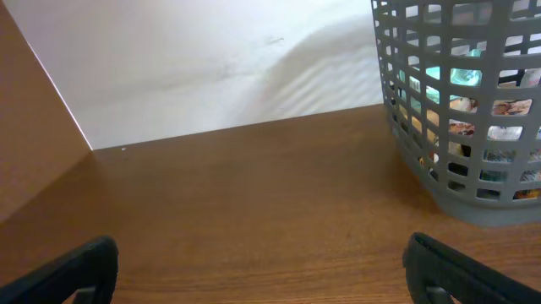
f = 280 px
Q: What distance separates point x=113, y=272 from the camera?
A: 9.1 centimeters
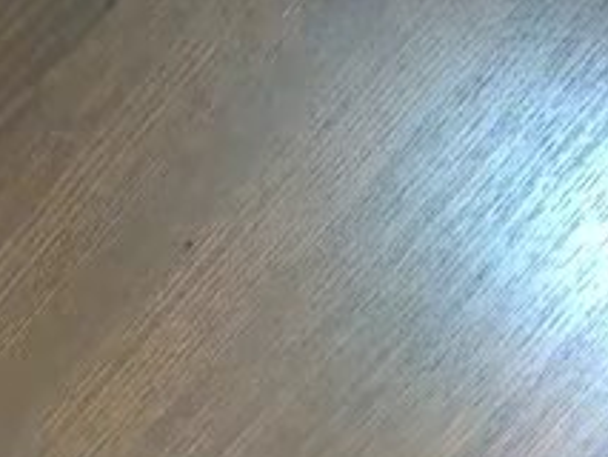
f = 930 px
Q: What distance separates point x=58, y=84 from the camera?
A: 27.2 centimeters
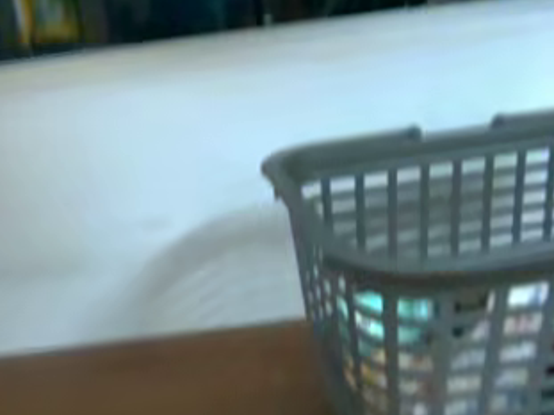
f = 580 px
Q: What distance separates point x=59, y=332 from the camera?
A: 77.2 centimeters
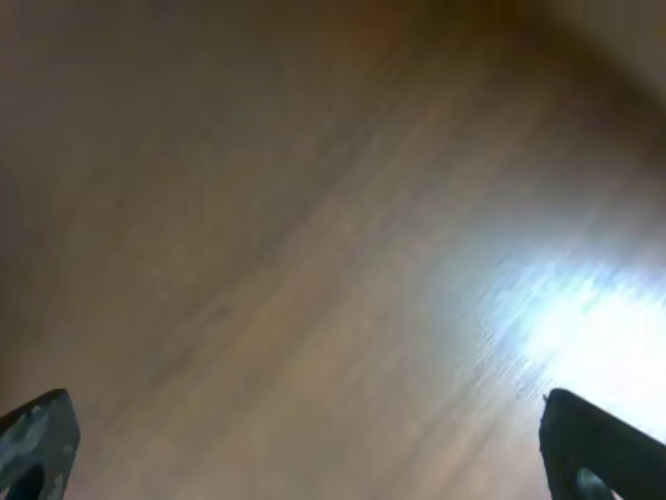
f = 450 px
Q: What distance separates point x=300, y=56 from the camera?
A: 37.6 centimeters
